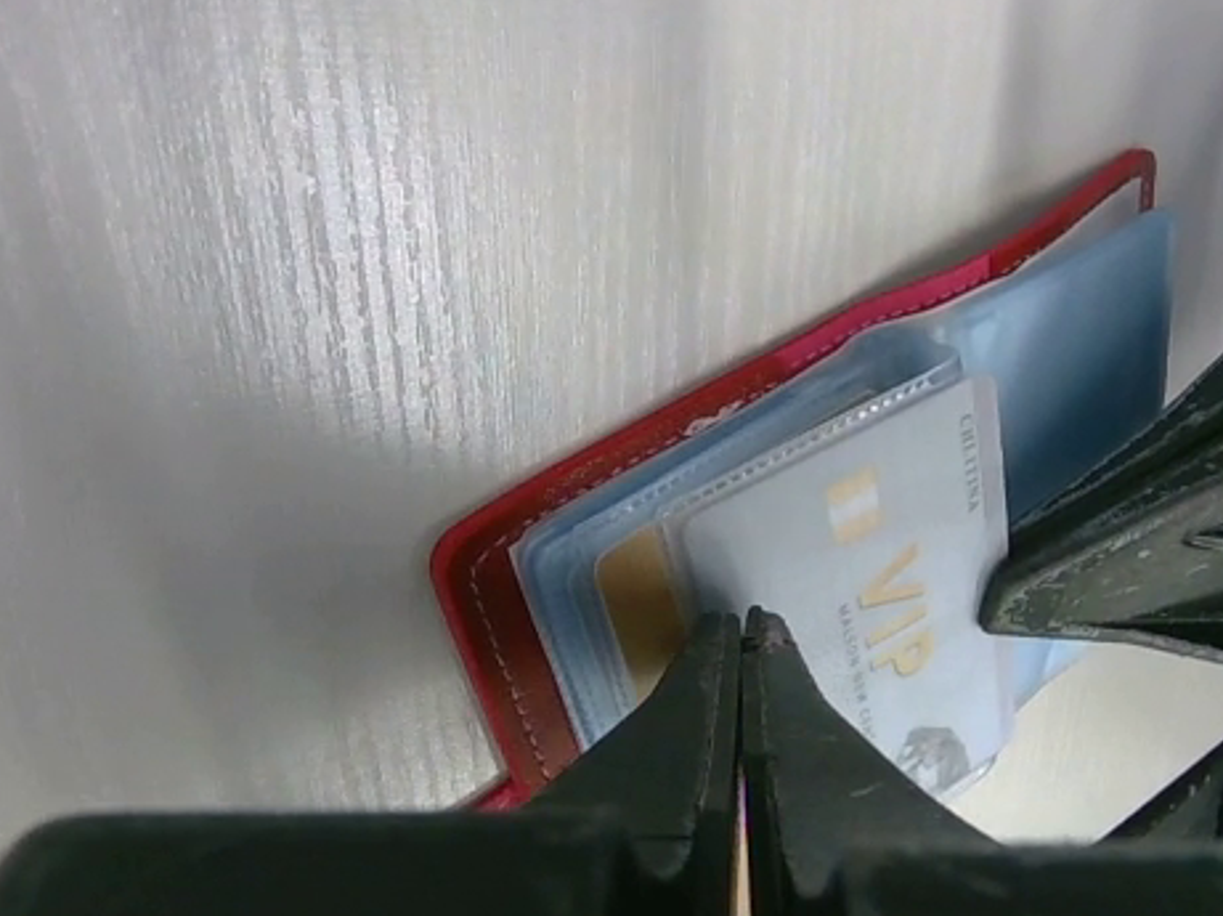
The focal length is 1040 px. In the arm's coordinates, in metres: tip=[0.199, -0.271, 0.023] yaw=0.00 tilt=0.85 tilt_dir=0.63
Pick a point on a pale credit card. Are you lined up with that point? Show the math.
Pale credit card: at (871, 537)
Spot straight below the gripper: (684, 607)
Error right in the picture ≈ 0.027 m
Error up in the picture ≈ 0.008 m
Picture right, in the arm's axes = (cos(yaw), sin(yaw)) = (cos(0.00), sin(0.00)) = (1.000, 0.000)
Picture up, in the arm's axes = (-sin(yaw), cos(yaw)) = (0.000, 1.000)
Move = error right * picture right + error up * picture up = 0.027 * (1.000, 0.000) + 0.008 * (0.000, 1.000) = (0.027, 0.008) m
New position = tip + move = (0.199, -0.271) + (0.027, 0.008) = (0.226, -0.263) m
Distance to move = sqrt(0.027^2 + 0.008^2) = 0.028 m
Lined up (within 0.02 m)? 0.028 >= 0.02, so no
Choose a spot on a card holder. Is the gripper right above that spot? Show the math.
Card holder: at (1059, 426)
Spot straight below the gripper: (684, 607)
Error right in the picture ≈ 0.078 m
Error up in the picture ≈ 0.014 m
Picture right, in the arm's axes = (cos(yaw), sin(yaw)) = (cos(0.00), sin(0.00)) = (1.000, 0.000)
Picture up, in the arm's axes = (-sin(yaw), cos(yaw)) = (0.000, 1.000)
Move = error right * picture right + error up * picture up = 0.078 * (1.000, 0.000) + 0.014 * (0.000, 1.000) = (0.078, 0.014) m
New position = tip + move = (0.199, -0.271) + (0.078, 0.014) = (0.277, -0.257) m
Distance to move = sqrt(0.078^2 + 0.014^2) = 0.079 m
Lined up (within 0.02 m)? 0.079 >= 0.02, so no
